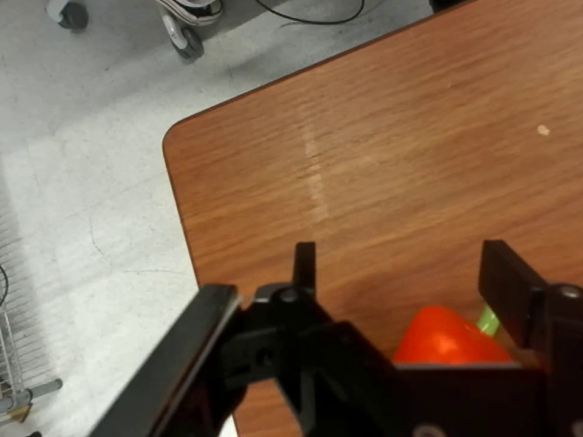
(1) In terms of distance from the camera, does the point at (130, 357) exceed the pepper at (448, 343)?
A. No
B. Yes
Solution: B.
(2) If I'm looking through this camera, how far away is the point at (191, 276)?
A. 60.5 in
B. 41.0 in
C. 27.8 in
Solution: B.
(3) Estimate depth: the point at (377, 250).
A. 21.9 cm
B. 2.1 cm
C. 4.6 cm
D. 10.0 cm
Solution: A.
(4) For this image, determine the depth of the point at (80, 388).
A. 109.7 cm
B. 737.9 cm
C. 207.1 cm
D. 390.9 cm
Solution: A.
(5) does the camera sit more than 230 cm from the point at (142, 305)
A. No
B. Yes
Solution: A.
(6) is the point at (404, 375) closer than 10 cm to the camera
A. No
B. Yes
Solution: B.
